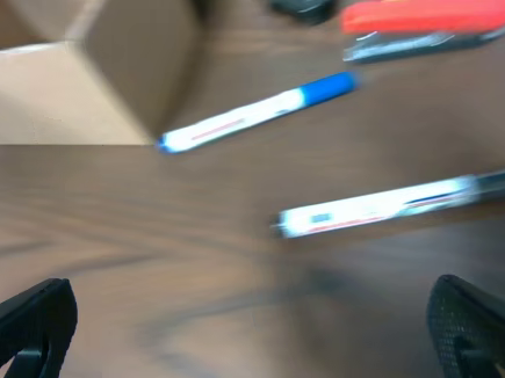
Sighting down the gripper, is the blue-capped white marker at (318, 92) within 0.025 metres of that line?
no
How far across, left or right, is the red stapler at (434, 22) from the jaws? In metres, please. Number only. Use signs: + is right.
0.120
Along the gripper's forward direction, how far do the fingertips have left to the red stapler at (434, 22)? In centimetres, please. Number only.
18.9
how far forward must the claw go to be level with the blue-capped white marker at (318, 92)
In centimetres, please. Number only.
18.3
